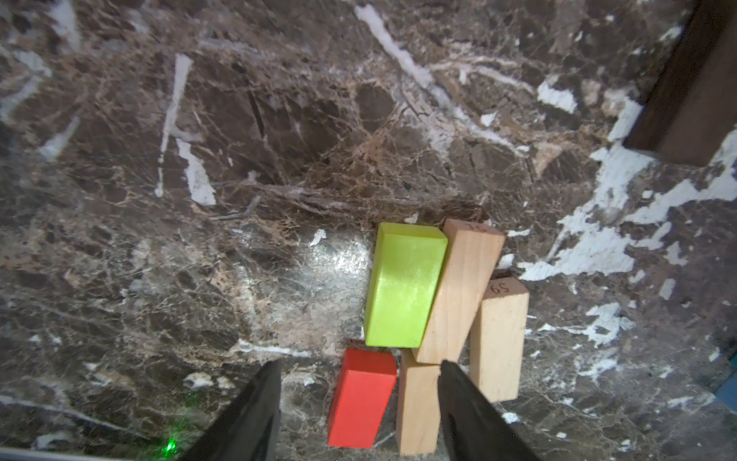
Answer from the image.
Q: What's the length of the vector from the green block @ [410, 247] to the plain tan wooden block @ [474, 241]?
A: Approx. 3.0 centimeters
Q: Ignore everything else; how wide is the green block @ [410, 247]?
A: Approx. 3.2 centimeters
Q: Tell me the actual length of the green block @ [410, 247].
A: Approx. 6.3 centimeters
